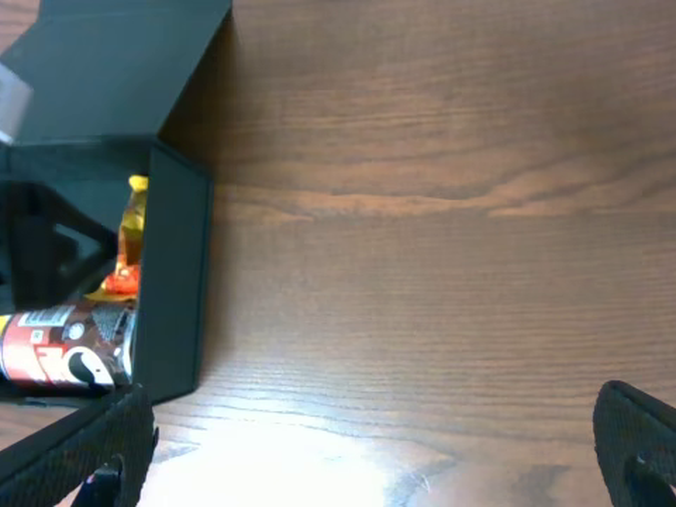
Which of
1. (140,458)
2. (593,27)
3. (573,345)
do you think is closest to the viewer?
(140,458)

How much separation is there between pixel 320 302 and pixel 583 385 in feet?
0.659

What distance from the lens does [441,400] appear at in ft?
1.082

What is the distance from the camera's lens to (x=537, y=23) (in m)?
0.357

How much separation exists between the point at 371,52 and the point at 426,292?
20.6 cm

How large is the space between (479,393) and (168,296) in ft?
0.767

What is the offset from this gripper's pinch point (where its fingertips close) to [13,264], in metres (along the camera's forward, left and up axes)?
(0.118, 0.151, 0.030)

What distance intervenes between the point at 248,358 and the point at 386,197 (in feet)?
0.547

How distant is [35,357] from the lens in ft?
1.071

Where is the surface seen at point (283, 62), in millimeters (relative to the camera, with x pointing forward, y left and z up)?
(399, 46, 166)

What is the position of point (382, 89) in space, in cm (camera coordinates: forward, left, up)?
(37.6, -3.7, 13.6)

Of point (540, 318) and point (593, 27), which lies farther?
point (593, 27)

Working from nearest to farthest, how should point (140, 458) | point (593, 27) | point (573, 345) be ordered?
point (140, 458) → point (573, 345) → point (593, 27)

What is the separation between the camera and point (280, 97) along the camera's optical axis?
0.394m

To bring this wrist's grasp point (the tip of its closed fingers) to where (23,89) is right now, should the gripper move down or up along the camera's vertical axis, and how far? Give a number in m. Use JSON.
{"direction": "up", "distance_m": 0.121}

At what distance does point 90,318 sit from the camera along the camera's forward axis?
328 millimetres

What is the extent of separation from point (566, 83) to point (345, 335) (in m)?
0.262

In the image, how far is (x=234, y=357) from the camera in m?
0.367

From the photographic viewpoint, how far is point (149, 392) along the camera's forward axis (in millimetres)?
314

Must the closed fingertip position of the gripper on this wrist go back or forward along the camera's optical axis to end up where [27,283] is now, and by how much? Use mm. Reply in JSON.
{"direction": "forward", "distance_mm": 126}

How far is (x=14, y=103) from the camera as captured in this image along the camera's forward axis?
0.245 meters

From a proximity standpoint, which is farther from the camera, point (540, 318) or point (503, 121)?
point (503, 121)

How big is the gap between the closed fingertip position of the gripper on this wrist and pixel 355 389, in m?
0.258

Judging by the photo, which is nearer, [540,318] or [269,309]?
[540,318]

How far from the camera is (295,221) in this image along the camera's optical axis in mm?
374

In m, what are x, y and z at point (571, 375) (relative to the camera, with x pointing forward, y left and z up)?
(0.314, -0.166, -0.087)

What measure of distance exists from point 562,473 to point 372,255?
20.5 cm
